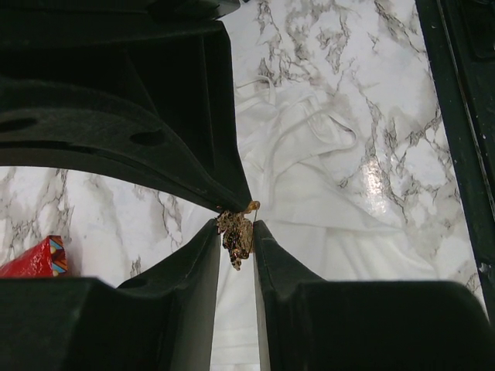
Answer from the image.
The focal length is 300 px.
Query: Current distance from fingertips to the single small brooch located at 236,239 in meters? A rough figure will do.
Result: 0.01
